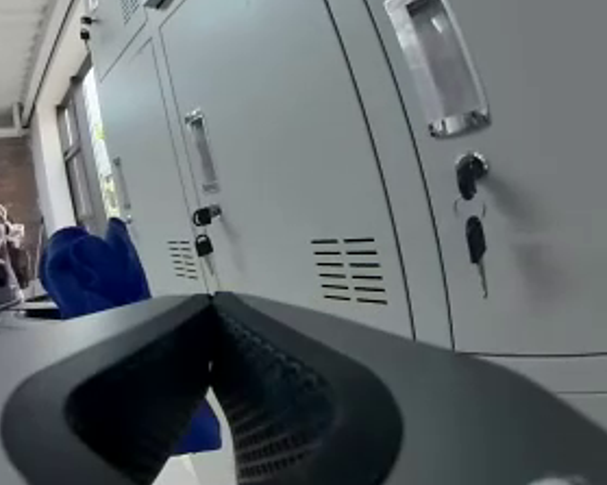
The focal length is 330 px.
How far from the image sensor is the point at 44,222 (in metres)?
3.77

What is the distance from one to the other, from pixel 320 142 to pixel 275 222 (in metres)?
0.10

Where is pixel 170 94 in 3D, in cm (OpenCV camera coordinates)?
(-17.8, -19.9, 39.2)

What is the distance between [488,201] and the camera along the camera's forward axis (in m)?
0.22

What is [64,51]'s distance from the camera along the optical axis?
2057 mm

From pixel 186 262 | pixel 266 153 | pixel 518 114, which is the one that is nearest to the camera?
pixel 518 114

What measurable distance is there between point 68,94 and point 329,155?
4141 mm

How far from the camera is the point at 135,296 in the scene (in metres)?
0.18

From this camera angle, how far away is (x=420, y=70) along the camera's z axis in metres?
0.21

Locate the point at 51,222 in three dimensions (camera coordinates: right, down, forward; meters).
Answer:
(-3.208, -0.061, 3.512)

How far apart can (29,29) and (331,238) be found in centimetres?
341.7

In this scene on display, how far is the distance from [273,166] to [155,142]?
24.7 centimetres

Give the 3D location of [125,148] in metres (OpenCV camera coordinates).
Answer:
(-0.329, -0.162, 0.533)

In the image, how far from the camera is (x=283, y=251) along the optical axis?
1.154 feet

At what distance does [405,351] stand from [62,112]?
177.01 inches

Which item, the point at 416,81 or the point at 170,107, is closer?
the point at 416,81

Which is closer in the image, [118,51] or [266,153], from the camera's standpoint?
[266,153]

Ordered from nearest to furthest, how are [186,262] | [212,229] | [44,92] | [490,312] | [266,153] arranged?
[490,312] → [266,153] → [212,229] → [186,262] → [44,92]

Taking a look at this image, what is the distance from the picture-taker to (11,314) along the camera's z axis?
0.535 feet

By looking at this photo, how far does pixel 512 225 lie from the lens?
0.21m

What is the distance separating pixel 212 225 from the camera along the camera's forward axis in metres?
0.42

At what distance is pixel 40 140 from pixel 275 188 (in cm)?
429.2

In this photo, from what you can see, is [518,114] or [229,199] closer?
[518,114]
